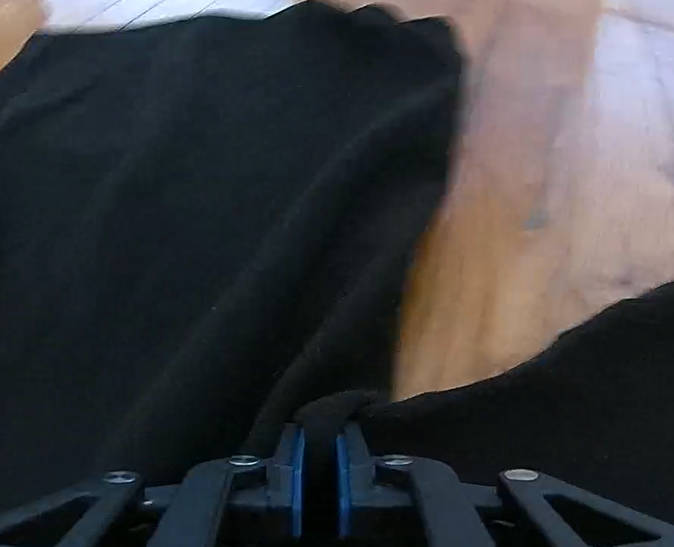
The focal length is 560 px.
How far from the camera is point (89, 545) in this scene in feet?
0.209

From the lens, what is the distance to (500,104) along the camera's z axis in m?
0.348

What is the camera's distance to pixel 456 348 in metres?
0.216

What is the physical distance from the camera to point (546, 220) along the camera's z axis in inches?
10.58

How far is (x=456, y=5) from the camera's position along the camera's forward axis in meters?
0.482

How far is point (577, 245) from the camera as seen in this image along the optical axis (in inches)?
10.07

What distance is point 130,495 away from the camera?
0.264 feet

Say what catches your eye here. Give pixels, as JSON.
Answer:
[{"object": "floor", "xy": [631, 85]}]

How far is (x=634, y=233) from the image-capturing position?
26.1 centimetres
